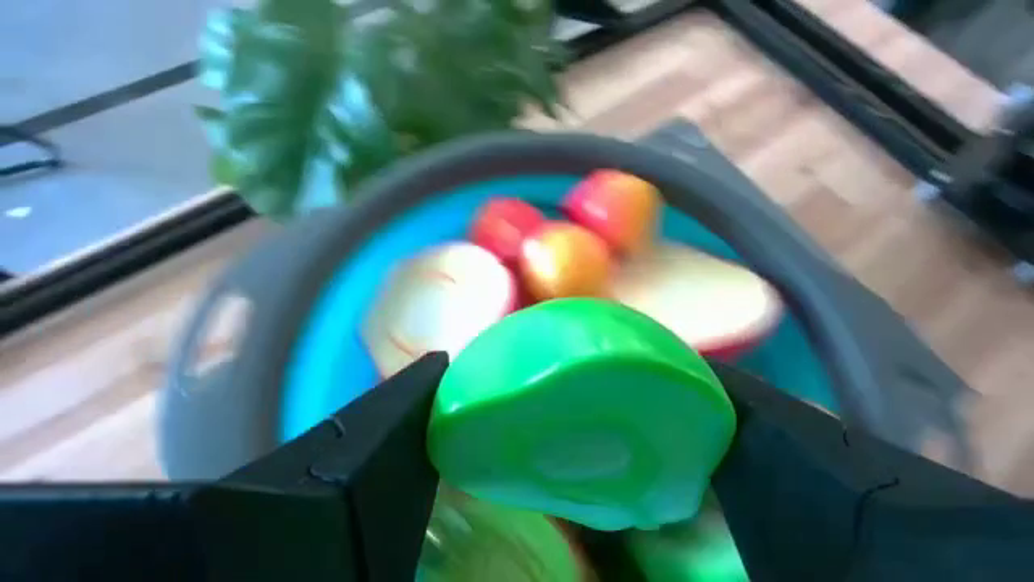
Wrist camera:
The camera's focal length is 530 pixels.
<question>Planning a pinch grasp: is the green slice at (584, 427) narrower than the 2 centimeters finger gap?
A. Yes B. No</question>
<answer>B.</answer>
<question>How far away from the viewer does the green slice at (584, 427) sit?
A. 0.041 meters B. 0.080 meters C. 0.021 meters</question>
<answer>B.</answer>
